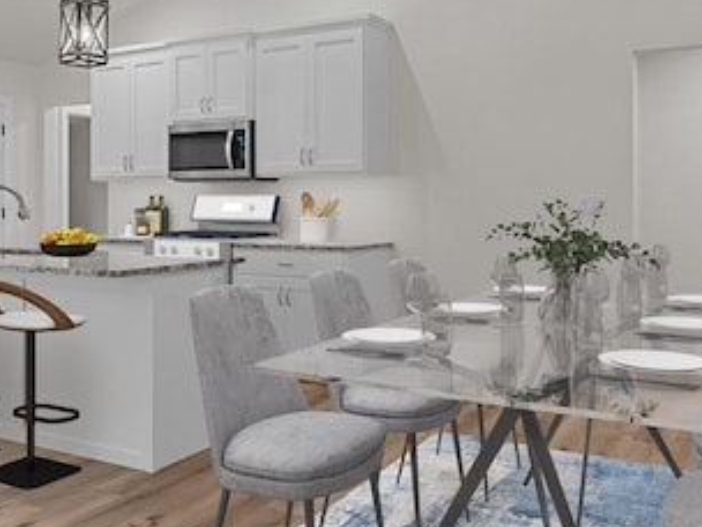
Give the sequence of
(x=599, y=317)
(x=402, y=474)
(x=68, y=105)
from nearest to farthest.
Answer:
1. (x=599, y=317)
2. (x=402, y=474)
3. (x=68, y=105)

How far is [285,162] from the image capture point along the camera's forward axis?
220 inches

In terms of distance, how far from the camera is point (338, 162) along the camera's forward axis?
537cm

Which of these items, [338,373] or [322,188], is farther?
[322,188]

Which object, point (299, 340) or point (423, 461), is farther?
point (299, 340)

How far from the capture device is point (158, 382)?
364cm

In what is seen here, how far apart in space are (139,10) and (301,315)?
2.88 m

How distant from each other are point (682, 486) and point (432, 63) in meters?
3.80

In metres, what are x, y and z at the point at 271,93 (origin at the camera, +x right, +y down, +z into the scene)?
(-0.54, -1.15, 5.61)

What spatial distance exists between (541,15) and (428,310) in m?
3.23

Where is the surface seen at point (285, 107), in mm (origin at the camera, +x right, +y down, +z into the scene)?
(-443, -1049, 5558)

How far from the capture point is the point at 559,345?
7.64 ft

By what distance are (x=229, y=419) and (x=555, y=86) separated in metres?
3.45

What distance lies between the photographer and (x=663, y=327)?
2.59 m

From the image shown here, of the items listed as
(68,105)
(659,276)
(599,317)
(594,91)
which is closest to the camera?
(599,317)

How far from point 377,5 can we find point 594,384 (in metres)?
4.18

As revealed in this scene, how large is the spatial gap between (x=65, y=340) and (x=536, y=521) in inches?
86.6

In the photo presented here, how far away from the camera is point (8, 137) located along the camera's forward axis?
7044 millimetres

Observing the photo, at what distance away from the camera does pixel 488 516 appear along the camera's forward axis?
126 inches

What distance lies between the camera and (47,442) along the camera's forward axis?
3928mm

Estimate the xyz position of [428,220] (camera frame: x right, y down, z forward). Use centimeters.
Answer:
(50, -29, 549)

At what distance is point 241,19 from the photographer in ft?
19.8

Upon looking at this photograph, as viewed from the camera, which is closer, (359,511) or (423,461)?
(359,511)
